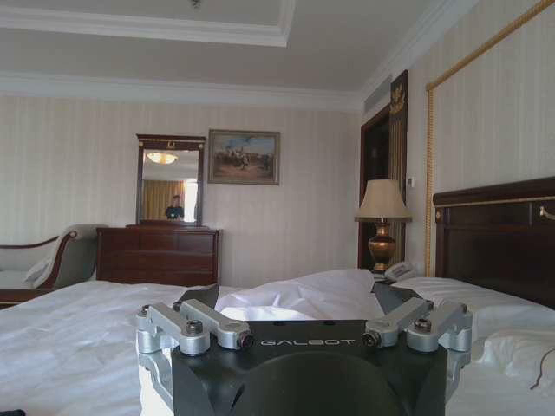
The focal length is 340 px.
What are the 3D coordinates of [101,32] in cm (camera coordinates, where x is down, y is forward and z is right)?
(-147.7, 278.2, -145.2)

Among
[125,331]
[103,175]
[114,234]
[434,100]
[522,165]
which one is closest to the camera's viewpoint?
[125,331]

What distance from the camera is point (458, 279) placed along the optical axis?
6.471 feet

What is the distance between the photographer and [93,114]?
3.718 m

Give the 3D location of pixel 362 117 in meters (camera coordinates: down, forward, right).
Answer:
(-1.102, 3.959, 0.961)

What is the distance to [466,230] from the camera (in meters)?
1.918

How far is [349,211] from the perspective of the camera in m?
3.945

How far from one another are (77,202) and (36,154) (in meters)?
0.669

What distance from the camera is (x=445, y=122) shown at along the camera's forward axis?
2226mm

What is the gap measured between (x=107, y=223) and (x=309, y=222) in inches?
87.05

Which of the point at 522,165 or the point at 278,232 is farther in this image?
the point at 278,232

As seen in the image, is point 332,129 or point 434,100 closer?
point 434,100

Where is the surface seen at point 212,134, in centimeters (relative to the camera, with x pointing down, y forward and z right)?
(-86.8, 381.8, -74.8)

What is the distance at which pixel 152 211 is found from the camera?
12.225 feet

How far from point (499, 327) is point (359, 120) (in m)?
3.119

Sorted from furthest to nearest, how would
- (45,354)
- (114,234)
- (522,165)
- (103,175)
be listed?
(103,175) → (114,234) → (522,165) → (45,354)

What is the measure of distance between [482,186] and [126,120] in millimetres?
3497

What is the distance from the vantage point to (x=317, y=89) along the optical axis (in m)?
3.890

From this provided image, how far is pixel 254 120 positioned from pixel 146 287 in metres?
2.610

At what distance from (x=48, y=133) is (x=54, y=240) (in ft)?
3.792

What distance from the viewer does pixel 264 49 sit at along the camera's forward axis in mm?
3020

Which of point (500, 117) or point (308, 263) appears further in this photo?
point (308, 263)

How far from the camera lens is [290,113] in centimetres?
391.5
